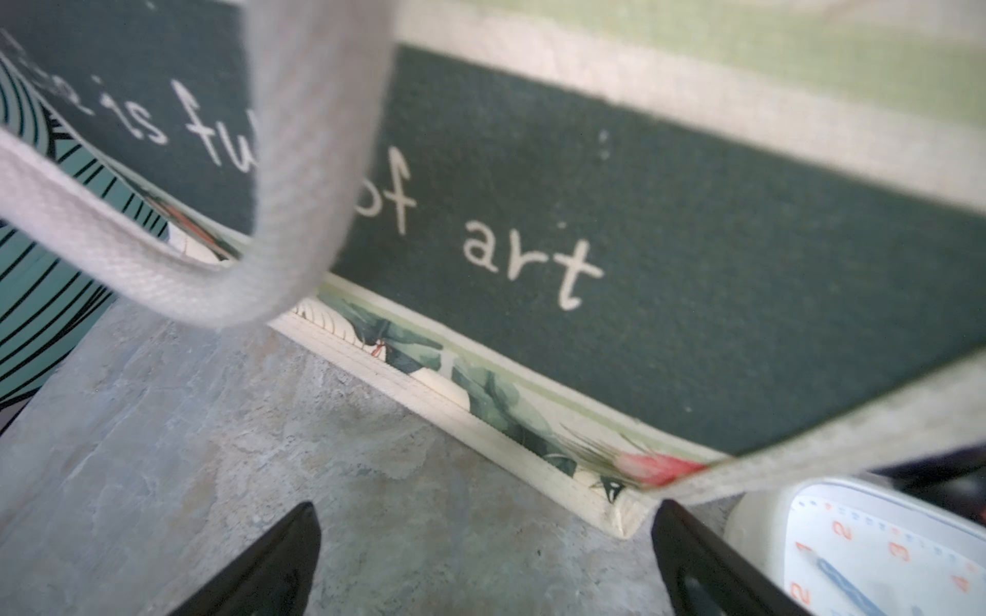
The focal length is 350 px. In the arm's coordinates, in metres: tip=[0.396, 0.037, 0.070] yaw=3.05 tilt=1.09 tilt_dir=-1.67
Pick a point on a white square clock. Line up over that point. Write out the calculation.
White square clock: pixel (879, 555)
Going straight down, the gripper lands at: (482, 534)
Offset right in the picture ≈ 0.137 m
Offset up in the picture ≈ -0.008 m
Picture right, in the arm's axes = (cos(yaw), sin(yaw)) = (cos(3.05), sin(3.05)) = (-0.996, 0.091)
Picture up, in the arm's axes = (-sin(yaw), cos(yaw)) = (-0.091, -0.996)
Move = offset right × picture right + offset up × picture up = 0.137 × (-0.996, 0.091) + (-0.008) × (-0.091, -0.996) = (-0.136, 0.020) m
Target = tip + move = (0.396, 0.037) + (-0.136, 0.020) = (0.260, 0.057) m
Distance to move = √((-0.136)² + 0.020²) = 0.137 m
Already lined up (within 0.02 m)? 0.137 ≥ 0.02, so no
